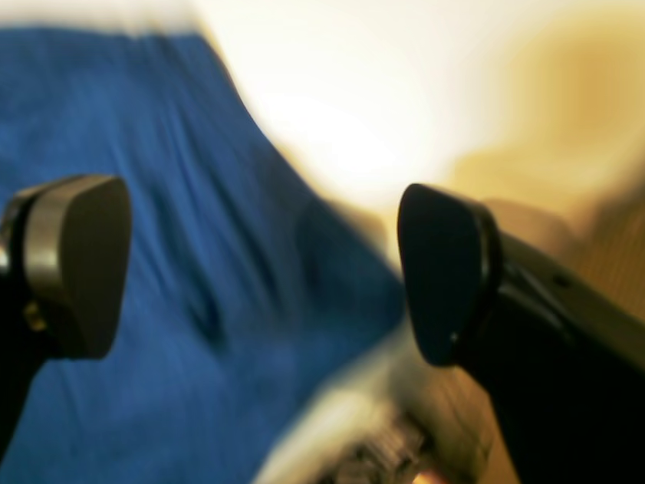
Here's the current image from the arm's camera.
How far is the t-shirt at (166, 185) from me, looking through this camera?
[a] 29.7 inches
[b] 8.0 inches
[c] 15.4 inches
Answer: b
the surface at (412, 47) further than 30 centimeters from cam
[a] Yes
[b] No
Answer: b
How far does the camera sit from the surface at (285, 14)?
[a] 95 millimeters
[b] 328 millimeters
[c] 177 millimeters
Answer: c
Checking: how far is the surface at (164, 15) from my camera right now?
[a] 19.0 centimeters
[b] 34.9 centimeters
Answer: a
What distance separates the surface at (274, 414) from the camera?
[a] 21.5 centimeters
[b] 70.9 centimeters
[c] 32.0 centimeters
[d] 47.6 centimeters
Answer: a
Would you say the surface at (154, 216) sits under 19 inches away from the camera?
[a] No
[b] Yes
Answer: b
